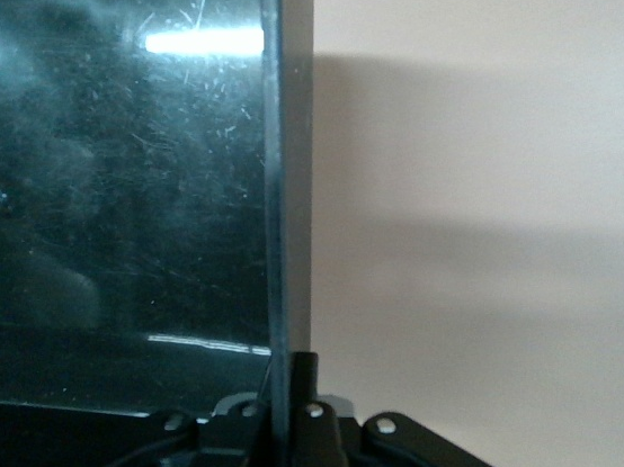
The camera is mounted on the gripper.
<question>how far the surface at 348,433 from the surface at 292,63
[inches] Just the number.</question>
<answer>3.8</answer>
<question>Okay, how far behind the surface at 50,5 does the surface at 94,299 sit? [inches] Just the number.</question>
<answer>1.3</answer>
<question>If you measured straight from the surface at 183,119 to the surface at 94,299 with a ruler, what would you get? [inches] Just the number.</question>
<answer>4.1</answer>
